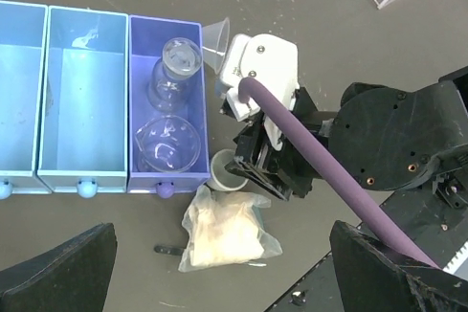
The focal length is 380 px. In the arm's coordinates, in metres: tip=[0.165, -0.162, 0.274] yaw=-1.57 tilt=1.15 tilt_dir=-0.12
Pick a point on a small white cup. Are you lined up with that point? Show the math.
Small white cup: pixel (224, 181)
Going straight down, the gripper lands at: (160, 266)
Offset right in the picture ≈ 0.068 m
Offset up in the picture ≈ 0.096 m
Picture right, in the arm's axes = (cos(yaw), sin(yaw)) = (cos(-1.57), sin(-1.57)) = (0.001, -1.000)
Picture up, in the arm's axes = (-sin(yaw), cos(yaw)) = (1.000, 0.001)
Move = offset right × picture right + offset up × picture up = 0.068 × (0.001, -1.000) + 0.096 × (1.000, 0.001) = (0.096, -0.068) m
Goal = tip + move = (0.165, -0.162) + (0.096, -0.068) = (0.261, -0.230) m
Distance to move = √(0.096² + (-0.068)²) = 0.118 m
Lined up (within 0.02 m)? 0.118 ≥ 0.02, so no
